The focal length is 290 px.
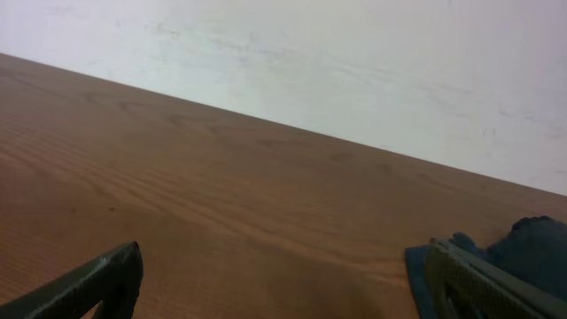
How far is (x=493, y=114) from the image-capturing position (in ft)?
1.69

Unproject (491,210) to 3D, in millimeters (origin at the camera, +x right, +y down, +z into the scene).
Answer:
(343, 85, 464)

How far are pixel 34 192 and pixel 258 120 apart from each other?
39.4cm

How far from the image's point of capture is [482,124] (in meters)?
0.53

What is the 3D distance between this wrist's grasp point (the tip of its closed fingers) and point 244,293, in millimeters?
197

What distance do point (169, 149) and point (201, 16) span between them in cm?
29.5

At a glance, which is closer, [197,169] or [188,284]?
[188,284]

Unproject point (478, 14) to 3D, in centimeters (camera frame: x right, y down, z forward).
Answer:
(31.9, -23.1, 45.8)

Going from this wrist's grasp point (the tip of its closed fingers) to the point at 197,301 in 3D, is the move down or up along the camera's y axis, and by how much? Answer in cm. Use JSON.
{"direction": "down", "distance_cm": 9.2}

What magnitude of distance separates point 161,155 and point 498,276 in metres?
0.44

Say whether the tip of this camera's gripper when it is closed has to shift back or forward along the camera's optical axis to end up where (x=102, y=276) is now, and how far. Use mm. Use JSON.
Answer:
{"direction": "back", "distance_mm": 19}

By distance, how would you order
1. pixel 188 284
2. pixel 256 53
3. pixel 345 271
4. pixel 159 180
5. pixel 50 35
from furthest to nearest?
pixel 50 35 → pixel 256 53 → pixel 159 180 → pixel 345 271 → pixel 188 284

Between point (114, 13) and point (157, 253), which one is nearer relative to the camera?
point (157, 253)

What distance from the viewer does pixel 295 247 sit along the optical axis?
32.7cm

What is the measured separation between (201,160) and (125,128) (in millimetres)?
158

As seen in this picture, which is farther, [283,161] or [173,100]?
[173,100]

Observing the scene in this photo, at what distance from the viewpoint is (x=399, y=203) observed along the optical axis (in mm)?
439

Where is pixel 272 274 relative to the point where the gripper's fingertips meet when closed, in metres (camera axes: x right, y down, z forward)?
(-0.008, 0.083, 0.196)

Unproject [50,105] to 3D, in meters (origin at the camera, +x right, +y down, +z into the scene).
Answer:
(-0.419, -0.097, 0.516)

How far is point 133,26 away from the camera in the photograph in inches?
24.43

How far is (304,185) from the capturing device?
43.6 cm

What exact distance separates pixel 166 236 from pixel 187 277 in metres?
0.06

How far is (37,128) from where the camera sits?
44.1 centimetres

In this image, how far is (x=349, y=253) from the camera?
332 millimetres

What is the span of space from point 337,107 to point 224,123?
0.754ft

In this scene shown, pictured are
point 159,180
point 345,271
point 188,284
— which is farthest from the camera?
point 159,180

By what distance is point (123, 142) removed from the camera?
0.45 metres
